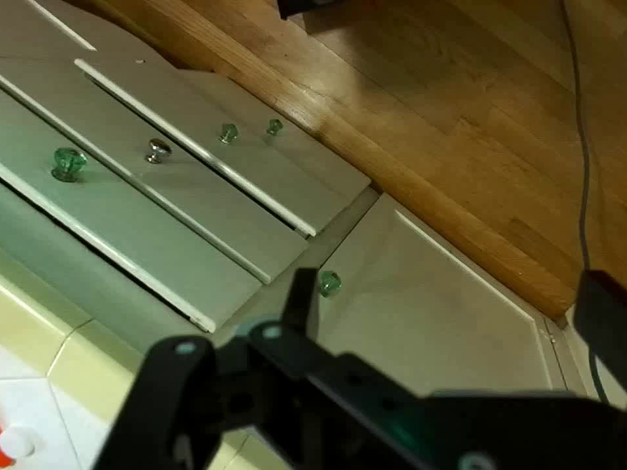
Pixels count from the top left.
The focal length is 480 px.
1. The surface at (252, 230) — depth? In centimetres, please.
About 64.3 centimetres.
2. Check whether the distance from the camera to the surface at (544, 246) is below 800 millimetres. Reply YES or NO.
NO
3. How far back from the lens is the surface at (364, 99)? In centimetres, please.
It's roughly 113.2 centimetres from the lens.
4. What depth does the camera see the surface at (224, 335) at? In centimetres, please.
The surface at (224, 335) sits about 46.4 centimetres away.
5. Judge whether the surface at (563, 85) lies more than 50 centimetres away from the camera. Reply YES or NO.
YES
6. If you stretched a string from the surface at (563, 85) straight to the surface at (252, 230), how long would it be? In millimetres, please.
approx 776 millimetres
